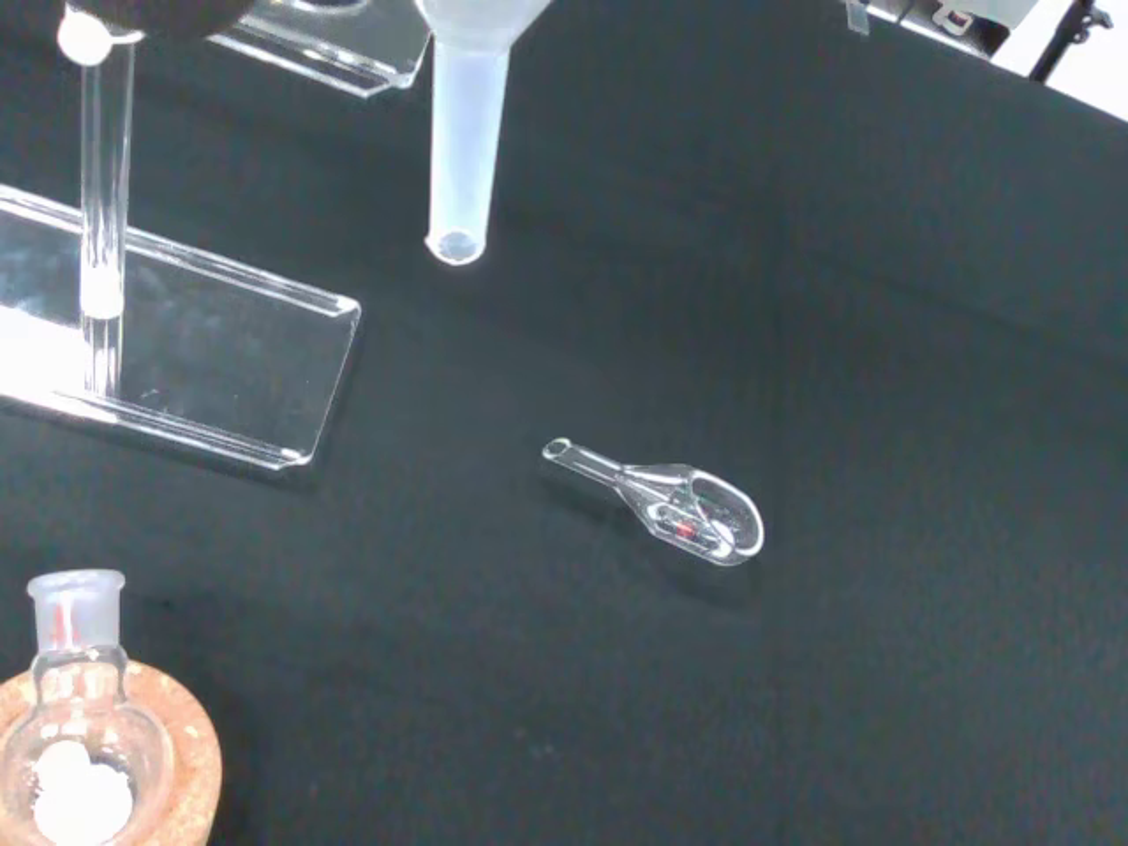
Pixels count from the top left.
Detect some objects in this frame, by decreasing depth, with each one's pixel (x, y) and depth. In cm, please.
1. clear glass scoop: [684, 506], 48.4 cm
2. clear acrylic stand: [103, 319], 44.8 cm
3. glass round-bottom flask: [89, 765], 31.5 cm
4. clear acrylic stand: [360, 48], 31.0 cm

